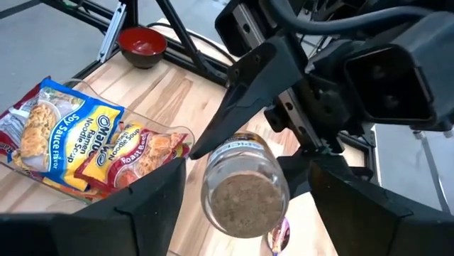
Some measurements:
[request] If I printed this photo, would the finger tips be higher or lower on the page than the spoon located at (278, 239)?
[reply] Higher.
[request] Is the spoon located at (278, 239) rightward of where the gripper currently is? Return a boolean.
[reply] True
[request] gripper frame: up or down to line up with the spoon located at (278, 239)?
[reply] Down.
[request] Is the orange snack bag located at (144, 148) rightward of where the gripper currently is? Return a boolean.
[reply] False
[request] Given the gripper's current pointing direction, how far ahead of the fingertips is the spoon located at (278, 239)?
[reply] 23.9cm.
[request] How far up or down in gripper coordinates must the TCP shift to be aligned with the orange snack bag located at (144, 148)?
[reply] 9.2cm down.
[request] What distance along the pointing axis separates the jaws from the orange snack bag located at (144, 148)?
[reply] 21.5cm.
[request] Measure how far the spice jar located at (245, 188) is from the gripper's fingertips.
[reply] 1.6cm.
